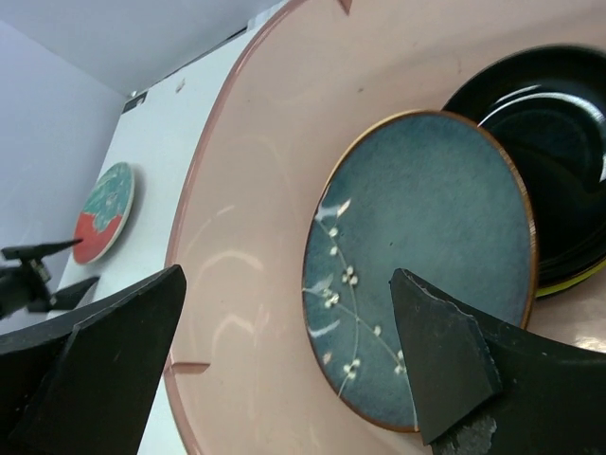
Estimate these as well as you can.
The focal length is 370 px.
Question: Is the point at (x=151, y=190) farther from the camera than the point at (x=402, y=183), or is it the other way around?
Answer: The point at (x=151, y=190).

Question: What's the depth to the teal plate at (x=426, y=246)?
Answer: 24 centimetres.

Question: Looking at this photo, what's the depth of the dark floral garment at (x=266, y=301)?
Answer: I can't find the dark floral garment in this picture.

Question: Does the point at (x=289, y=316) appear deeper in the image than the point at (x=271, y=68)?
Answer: Yes.

